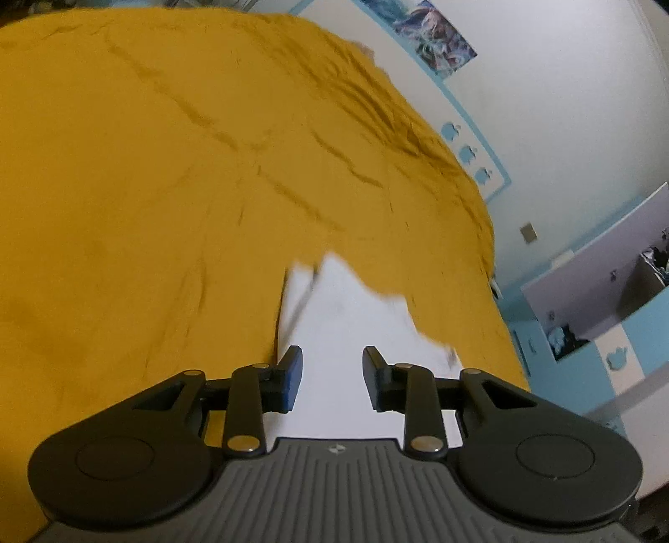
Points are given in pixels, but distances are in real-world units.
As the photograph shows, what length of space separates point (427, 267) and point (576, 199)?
1.77 m

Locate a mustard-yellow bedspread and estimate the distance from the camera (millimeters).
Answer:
[167,209], 248 millimeters

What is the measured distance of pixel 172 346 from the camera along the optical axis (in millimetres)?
199

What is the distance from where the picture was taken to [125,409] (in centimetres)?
6.2

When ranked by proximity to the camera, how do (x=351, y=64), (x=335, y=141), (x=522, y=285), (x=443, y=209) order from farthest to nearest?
1. (x=522, y=285)
2. (x=443, y=209)
3. (x=351, y=64)
4. (x=335, y=141)

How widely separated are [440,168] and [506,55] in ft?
2.81

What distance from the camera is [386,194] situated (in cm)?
84.8

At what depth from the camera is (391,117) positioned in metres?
1.23

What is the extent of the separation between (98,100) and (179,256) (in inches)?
8.14

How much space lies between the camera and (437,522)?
4.1 centimetres

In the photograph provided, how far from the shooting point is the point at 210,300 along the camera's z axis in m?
0.24

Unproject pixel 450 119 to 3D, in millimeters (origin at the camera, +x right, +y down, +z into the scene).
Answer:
(645, -898, 1505)

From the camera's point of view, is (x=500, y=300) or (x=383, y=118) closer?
(x=383, y=118)

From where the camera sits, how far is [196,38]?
17.90 inches

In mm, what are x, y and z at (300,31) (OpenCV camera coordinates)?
(-141, -1007, 968)

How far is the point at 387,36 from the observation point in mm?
1260

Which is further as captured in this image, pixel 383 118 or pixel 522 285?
pixel 522 285

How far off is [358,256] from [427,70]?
1.46 metres

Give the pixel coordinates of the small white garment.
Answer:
(347, 317)
